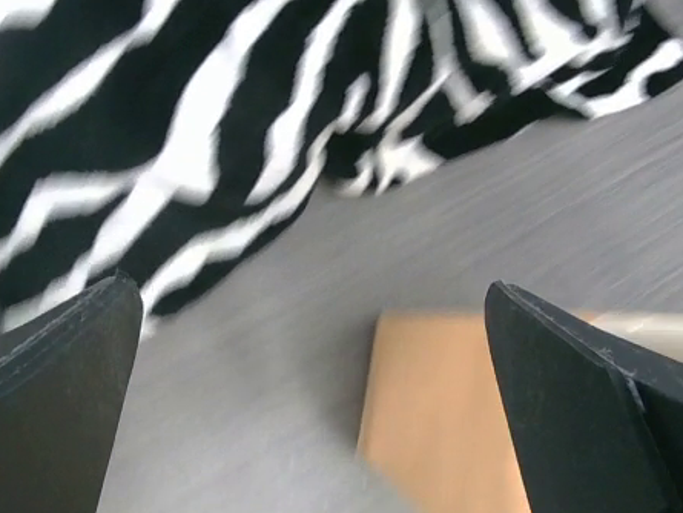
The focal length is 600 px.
Prompt: Camera-to-point at 88,3 range?
Response: 301 millimeters

Prompt: is the point at 198,455 closer than 1000 millimeters to the camera
Reply YES or NO.
Response: YES

Prompt: Estimate how far from the lens the point at 52,358 is.
Response: 100 millimeters

